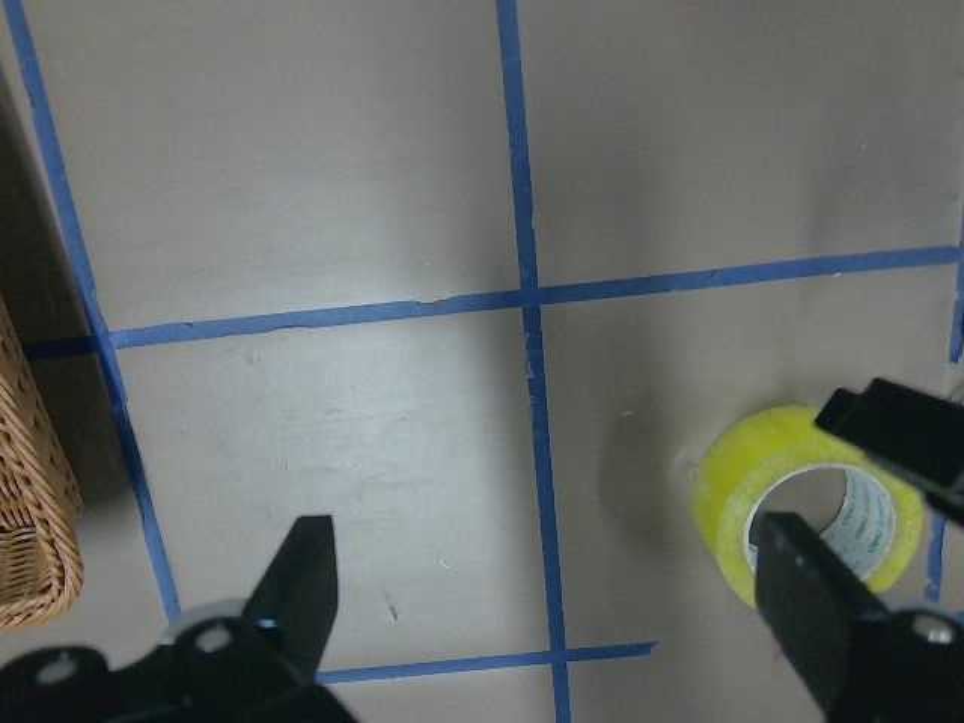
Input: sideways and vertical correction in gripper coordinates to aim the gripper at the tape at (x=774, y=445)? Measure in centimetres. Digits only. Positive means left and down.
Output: -13.2, 5.0
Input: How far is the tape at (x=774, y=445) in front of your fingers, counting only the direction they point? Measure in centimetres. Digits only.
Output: 20.9
